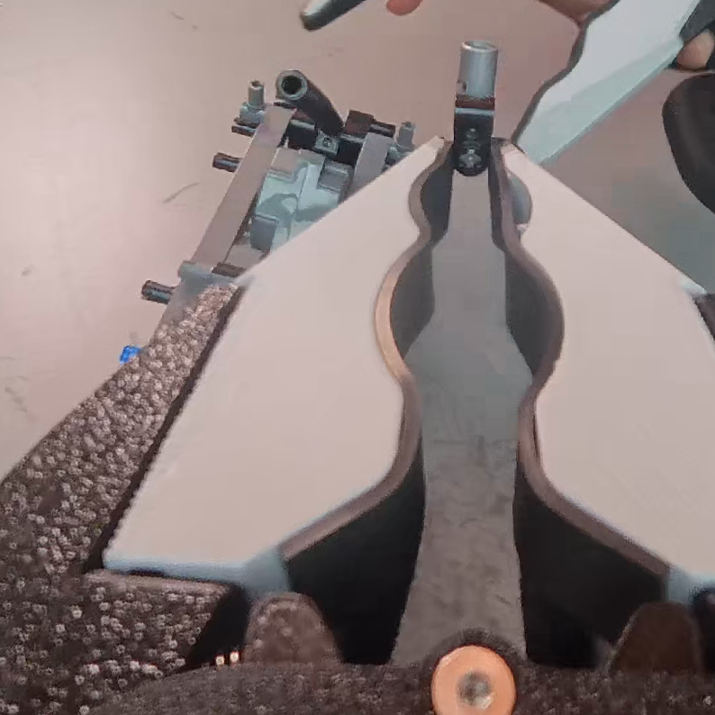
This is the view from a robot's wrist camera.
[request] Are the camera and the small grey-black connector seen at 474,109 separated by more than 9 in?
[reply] no
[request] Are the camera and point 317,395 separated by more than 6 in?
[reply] no
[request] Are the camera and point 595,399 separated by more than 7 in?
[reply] no
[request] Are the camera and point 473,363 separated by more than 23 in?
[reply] no
